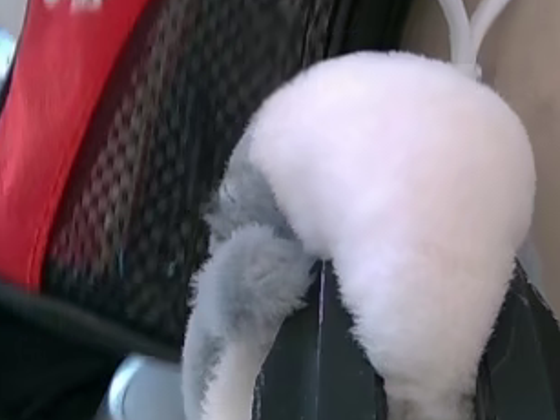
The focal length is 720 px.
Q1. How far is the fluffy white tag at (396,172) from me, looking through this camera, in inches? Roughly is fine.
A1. 4 in.

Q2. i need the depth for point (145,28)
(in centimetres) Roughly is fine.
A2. 16 cm.

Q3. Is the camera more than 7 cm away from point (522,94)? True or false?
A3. True.

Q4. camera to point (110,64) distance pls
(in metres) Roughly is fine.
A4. 0.16 m.

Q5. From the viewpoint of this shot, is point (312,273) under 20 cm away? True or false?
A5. True.

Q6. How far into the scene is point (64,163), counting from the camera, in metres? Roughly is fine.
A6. 0.17 m.

